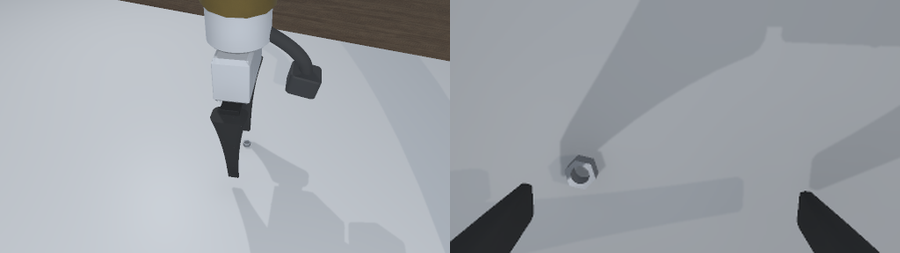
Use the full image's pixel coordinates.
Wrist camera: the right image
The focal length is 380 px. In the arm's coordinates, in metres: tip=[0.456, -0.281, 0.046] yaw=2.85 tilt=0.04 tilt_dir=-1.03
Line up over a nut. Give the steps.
Nut: pixel (582, 180)
Going straight down, the gripper lands at: (666, 182)
Gap right in the picture ≈ -0.029 m
Gap up in the picture ≈ 0.001 m
Picture right, in the arm's axes = (cos(yaw), sin(yaw)) = (cos(2.85), sin(2.85)) = (-0.958, 0.287)
Picture up, in the arm's axes = (-sin(yaw), cos(yaw)) = (-0.287, -0.958)
Move = gap right × picture right + gap up × picture up = -0.029 × (-0.958, 0.287) + 0.001 × (-0.287, -0.958) = (0.027, -0.009) m
Target = tip + move = (0.456, -0.281) + (0.027, -0.009) = (0.483, -0.290) m
Length of the move = √(0.027² + (-0.009)²) = 0.028 m
Lined up before moving (within 0.02 m)? 0.028 ≥ 0.02, so no
